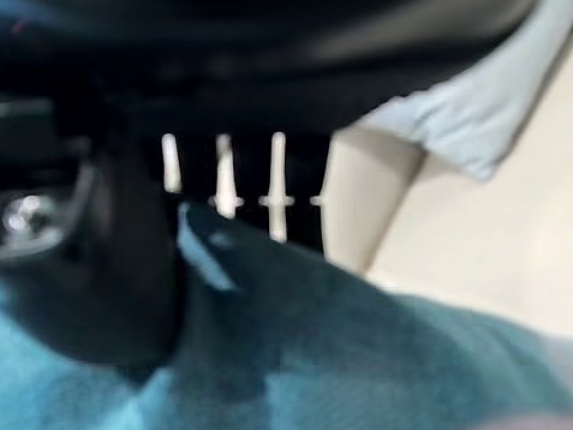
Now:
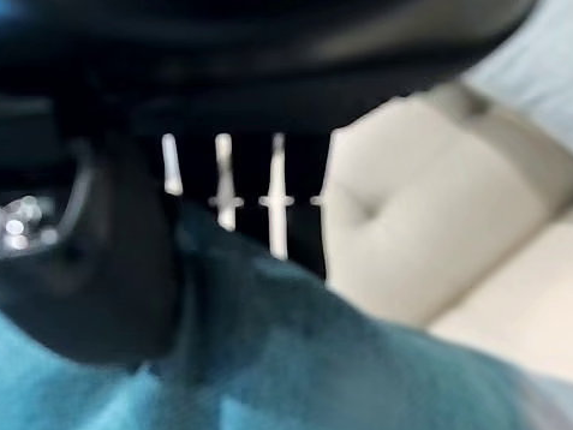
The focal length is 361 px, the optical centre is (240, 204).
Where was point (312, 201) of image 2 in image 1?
on the gripper
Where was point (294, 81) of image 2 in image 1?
on the gripper
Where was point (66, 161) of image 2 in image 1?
on the gripper
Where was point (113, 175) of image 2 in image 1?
on the gripper
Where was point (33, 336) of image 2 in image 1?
on the gripper
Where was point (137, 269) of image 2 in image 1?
on the gripper
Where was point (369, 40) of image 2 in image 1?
on the gripper
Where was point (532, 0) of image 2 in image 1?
on the gripper
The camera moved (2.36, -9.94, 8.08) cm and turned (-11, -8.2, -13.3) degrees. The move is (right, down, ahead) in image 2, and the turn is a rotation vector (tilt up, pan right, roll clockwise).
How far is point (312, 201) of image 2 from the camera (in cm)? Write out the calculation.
Same point in image 1: it moves with the camera, so can't triangulate
Estimated depth ~ 10.9 cm
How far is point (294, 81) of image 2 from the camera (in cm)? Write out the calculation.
Same point in image 1: it moves with the camera, so can't triangulate
Estimated depth ~ 6.0 cm
